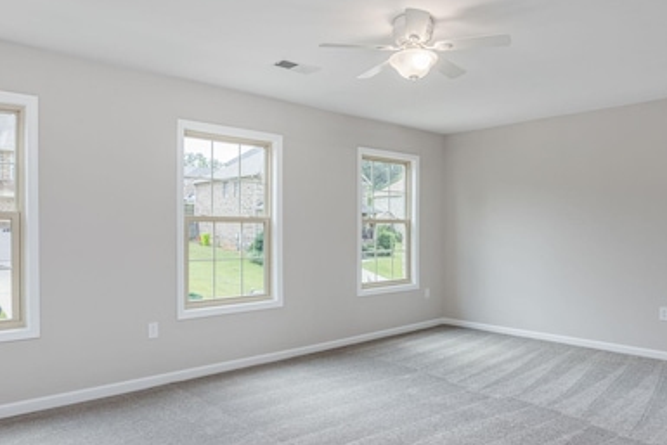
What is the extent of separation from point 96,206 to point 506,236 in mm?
4403

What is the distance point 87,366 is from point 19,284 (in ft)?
2.50

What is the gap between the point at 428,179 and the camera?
687cm

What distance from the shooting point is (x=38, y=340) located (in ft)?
12.9

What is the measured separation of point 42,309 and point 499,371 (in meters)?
3.70

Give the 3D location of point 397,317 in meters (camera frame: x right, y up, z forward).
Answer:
(0.79, -1.17, 6.45)

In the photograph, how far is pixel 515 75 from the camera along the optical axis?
433 centimetres

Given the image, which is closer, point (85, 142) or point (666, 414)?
point (666, 414)

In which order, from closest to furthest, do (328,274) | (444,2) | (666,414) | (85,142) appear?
(444,2) → (666,414) → (85,142) → (328,274)

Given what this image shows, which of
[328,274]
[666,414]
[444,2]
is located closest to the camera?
[444,2]

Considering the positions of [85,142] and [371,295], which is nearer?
[85,142]

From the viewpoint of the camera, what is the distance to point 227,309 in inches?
194

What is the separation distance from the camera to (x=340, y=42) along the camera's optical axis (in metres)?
3.71

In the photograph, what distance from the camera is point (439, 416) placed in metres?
3.63

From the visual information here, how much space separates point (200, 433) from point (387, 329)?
3.25 metres

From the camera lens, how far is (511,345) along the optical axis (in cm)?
564

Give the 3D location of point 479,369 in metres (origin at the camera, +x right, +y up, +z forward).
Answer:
(1.34, -1.35, 4.77)

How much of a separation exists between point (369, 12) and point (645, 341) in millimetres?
4186

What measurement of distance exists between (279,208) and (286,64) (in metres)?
1.53

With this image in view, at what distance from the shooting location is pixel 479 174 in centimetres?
663

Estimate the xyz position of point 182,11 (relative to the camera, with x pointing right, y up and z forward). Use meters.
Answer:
(-0.87, 1.23, 3.29)

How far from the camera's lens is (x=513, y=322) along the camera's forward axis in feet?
20.3
